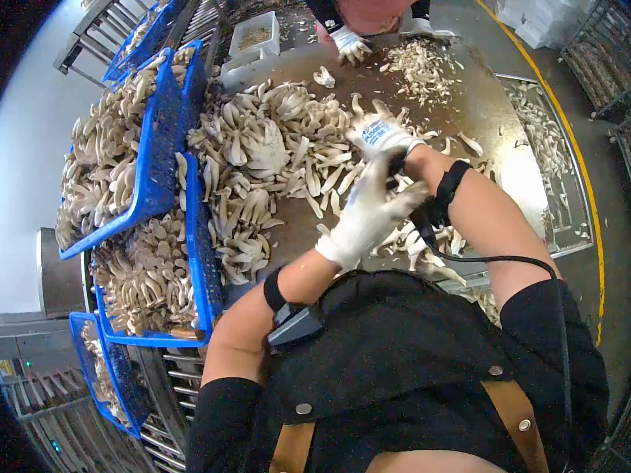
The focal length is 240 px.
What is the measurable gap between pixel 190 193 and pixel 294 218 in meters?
0.276

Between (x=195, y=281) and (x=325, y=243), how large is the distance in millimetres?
343

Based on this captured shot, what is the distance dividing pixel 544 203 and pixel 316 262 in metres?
0.713

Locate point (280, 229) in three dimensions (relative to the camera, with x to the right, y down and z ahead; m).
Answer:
(-0.091, -0.019, 0.634)

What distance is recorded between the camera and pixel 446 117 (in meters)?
0.559

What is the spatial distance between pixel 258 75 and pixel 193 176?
1.630 ft

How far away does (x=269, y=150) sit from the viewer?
0.558 m

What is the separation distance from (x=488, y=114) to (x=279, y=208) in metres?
0.687

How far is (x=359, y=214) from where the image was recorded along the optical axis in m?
0.265

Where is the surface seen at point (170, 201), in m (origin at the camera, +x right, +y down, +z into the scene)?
(-0.351, -0.086, 0.505)

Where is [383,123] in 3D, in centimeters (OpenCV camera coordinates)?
(10.8, -18.8, 35.7)

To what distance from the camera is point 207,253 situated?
1.963 feet

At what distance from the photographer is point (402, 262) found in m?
0.548

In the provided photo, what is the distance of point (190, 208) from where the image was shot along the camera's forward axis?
51.5 cm

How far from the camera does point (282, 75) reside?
2.317ft

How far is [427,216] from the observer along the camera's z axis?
0.280 metres

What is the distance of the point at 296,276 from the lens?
10.95 inches
